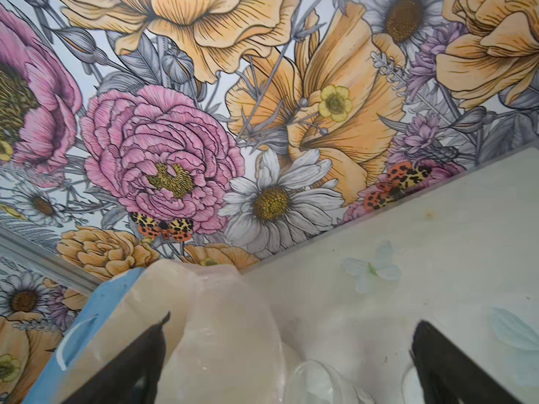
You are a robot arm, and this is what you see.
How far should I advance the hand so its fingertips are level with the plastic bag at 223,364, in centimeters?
8.5 cm
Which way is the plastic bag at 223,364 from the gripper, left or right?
Left
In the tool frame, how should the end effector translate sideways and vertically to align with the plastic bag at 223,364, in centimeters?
Left by 6.4 cm, down by 16.3 cm
